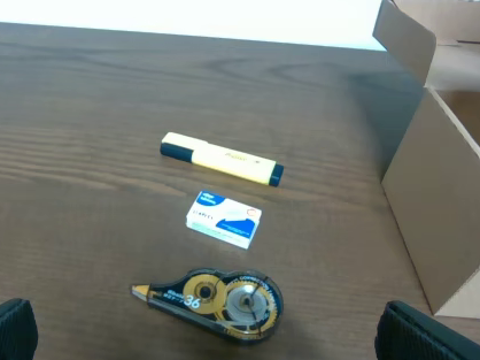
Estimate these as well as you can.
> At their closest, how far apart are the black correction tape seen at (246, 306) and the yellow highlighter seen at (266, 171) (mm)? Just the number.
101
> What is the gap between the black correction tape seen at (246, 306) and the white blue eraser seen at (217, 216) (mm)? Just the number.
30
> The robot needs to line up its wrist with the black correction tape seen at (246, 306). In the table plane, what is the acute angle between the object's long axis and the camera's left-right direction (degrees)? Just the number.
1
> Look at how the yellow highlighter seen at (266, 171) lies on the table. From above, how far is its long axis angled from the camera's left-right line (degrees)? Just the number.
17
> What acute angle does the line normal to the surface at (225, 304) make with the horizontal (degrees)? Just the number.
80
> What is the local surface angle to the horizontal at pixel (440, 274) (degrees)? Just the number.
88
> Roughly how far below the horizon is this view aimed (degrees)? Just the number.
42
